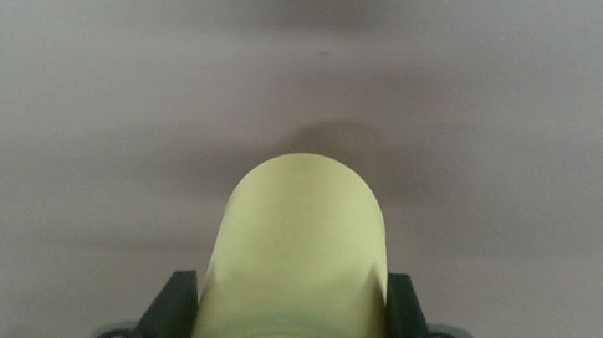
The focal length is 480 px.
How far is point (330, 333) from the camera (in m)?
0.12
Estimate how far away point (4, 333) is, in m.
0.30
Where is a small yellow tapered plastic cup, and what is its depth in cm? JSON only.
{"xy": [289, 337], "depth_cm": 11.7}
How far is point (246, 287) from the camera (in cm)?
13.2
